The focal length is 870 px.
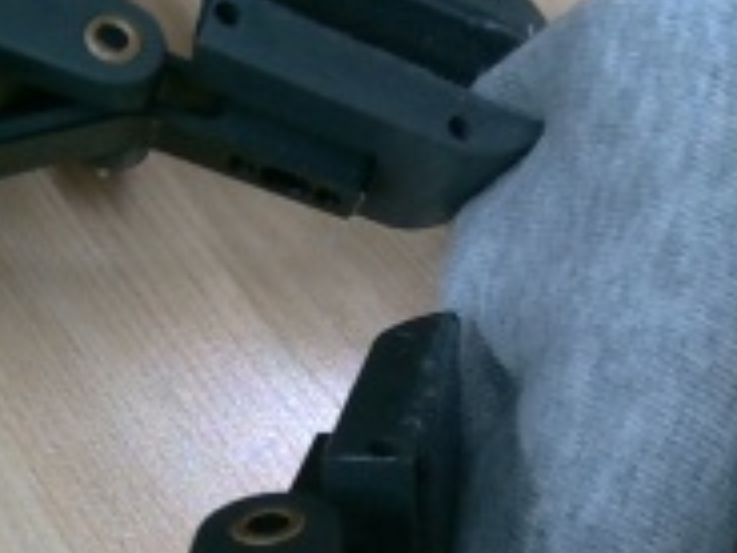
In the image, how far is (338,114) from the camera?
9.8 cm

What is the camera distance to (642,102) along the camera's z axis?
0.246 ft

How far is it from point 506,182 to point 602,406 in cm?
3.0

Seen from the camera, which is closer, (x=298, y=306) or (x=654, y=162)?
(x=654, y=162)

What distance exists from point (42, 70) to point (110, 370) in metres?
0.066

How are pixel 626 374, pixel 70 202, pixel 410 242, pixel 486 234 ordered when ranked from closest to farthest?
pixel 626 374 < pixel 486 234 < pixel 410 242 < pixel 70 202

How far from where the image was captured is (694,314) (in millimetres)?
68

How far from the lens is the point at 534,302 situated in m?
0.081

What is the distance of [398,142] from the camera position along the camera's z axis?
0.311 feet

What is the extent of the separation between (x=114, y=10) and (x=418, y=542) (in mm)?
60

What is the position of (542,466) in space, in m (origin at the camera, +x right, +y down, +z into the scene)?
(0.014, 0.016, 0.070)

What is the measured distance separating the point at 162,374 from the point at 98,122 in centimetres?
5.7

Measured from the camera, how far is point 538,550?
0.225 ft

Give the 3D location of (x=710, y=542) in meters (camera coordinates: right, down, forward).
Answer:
(0.029, 0.022, 0.069)

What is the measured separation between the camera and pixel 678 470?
6.7 centimetres

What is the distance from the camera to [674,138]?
0.074m

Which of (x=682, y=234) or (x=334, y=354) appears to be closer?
(x=682, y=234)

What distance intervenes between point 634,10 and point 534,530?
4.7 centimetres

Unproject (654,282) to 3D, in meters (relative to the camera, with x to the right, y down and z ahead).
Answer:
(0.024, 0.000, 0.070)

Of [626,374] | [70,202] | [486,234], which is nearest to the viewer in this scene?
[626,374]

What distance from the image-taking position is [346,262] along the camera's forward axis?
0.135 metres

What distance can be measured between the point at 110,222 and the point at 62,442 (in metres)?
0.036

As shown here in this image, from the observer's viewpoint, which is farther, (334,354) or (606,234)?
(334,354)
